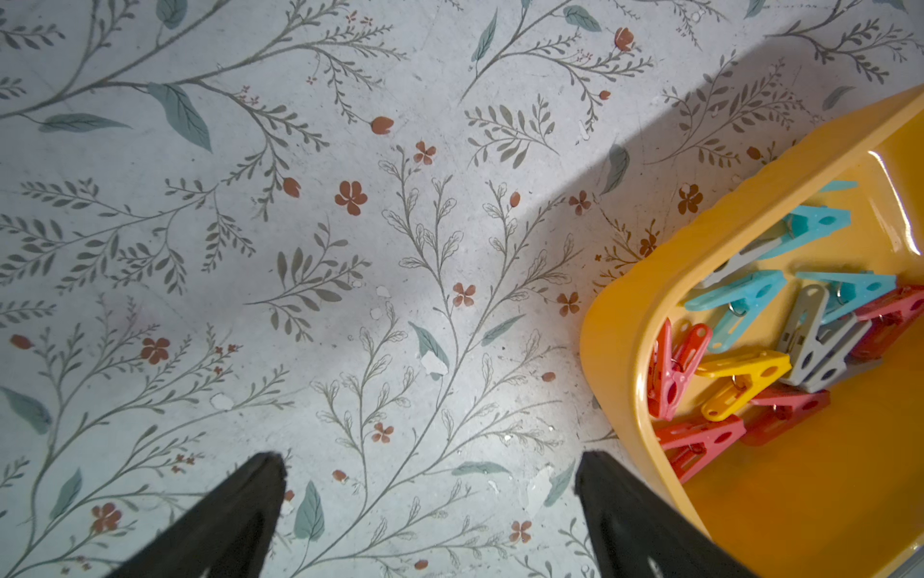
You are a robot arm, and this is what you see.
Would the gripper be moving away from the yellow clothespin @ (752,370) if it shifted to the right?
No.
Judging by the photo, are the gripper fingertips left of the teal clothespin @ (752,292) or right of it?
Left.
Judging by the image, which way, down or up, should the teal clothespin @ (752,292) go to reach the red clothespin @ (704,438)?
Down.
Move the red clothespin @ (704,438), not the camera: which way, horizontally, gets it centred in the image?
Left.
